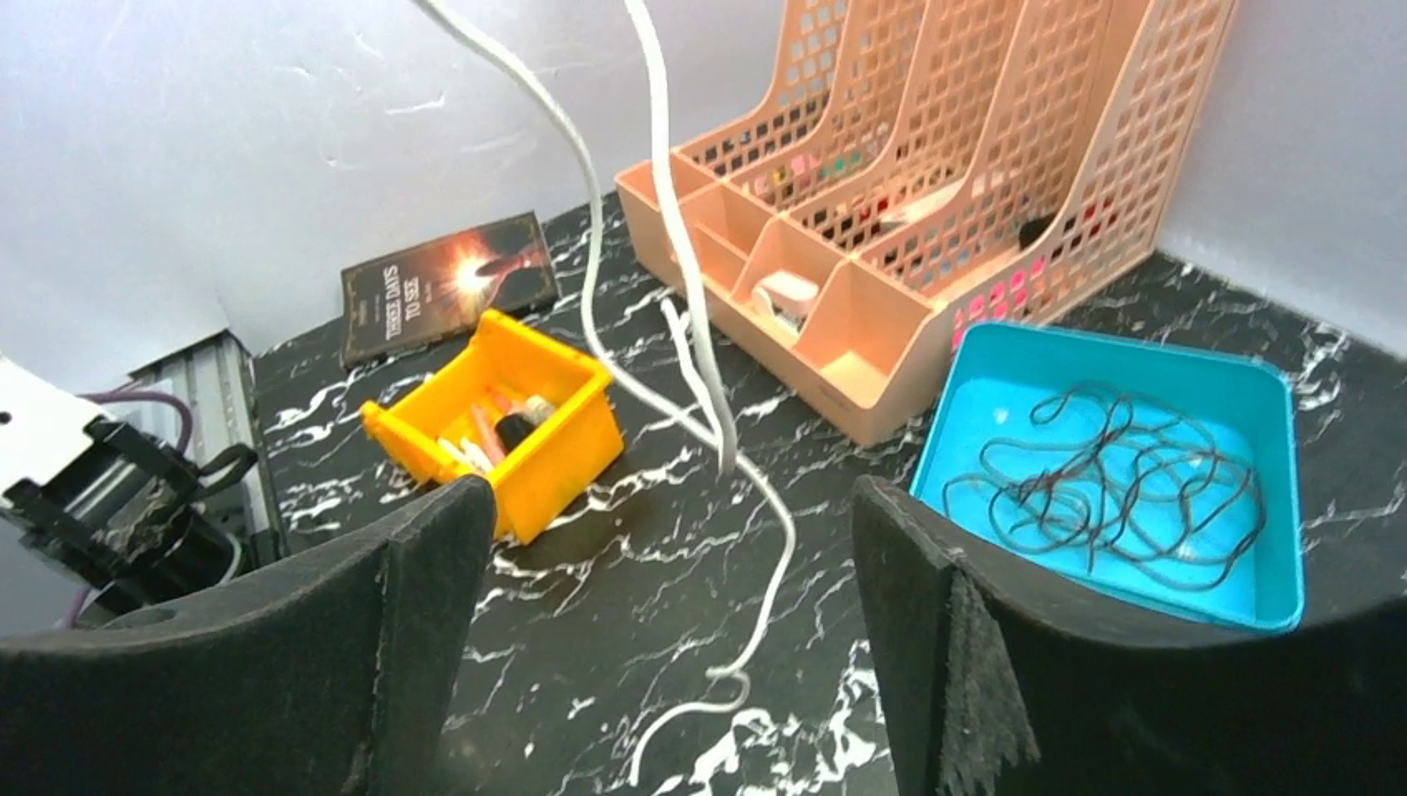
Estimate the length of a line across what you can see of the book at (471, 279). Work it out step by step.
True size ≈ 20.8 cm
Opposite edges: (344, 318), (549, 256)
Size in pixels = √((549 - 344)² + (318 - 256)²) = 214 px
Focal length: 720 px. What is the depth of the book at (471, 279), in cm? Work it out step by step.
Distance from the camera = focal length · true size / size in pixels = 720 · 20.8 / 214 = 70.0 cm
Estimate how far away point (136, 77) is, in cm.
57.6
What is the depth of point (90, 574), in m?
0.408
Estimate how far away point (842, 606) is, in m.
0.422
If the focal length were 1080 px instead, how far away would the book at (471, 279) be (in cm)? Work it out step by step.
Distance from the camera = focal length · true size / size in pixels = 1080 · 20.8 / 214 = 105.0 cm
